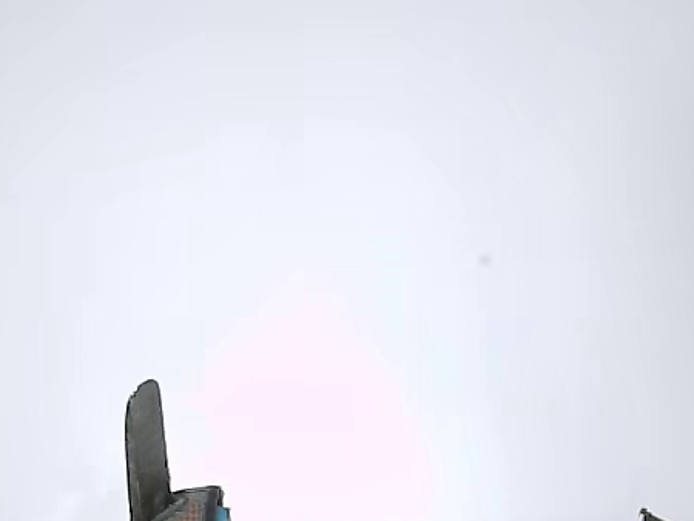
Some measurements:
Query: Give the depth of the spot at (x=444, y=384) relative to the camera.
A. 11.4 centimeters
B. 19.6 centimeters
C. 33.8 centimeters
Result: C.
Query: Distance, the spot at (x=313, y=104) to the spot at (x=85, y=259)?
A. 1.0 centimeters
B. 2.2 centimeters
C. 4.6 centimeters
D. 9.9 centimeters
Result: D.
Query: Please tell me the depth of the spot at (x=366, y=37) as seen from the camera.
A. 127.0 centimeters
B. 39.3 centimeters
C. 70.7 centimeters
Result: B.
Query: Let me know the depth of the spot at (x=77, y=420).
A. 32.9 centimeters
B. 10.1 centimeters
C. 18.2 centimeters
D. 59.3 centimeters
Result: A.
